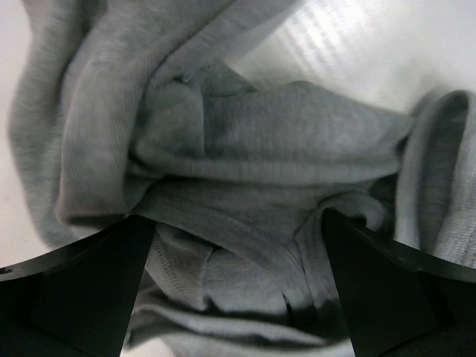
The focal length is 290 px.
* **the grey garment seen at column 131, row 122 side relative to gripper (left/right):** left
* **forward TCP travel left to the grey garment seen at column 131, row 122:** 0.2 inches
